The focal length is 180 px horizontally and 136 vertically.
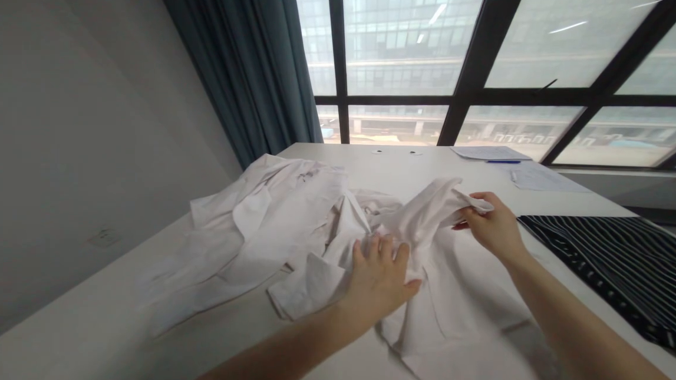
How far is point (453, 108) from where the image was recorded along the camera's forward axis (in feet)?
3.802

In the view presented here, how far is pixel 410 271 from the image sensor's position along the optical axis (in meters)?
0.295

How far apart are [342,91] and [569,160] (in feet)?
6.602

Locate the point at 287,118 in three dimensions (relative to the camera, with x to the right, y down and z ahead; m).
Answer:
(-0.342, -0.655, 1.301)

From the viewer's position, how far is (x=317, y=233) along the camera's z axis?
1.363ft

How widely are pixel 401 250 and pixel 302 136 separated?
1253 millimetres

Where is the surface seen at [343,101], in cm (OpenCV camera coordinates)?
(3.9, -82.4, 126.6)

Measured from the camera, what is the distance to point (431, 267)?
30.0 cm

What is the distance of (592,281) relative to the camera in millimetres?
274

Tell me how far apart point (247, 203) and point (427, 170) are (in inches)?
25.76

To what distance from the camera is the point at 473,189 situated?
0.563m

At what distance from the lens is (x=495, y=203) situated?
0.247 metres

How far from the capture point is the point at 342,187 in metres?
0.502

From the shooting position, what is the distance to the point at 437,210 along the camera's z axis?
277 millimetres

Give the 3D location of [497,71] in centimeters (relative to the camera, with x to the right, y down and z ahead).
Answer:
(95.5, -94.5, 98.0)
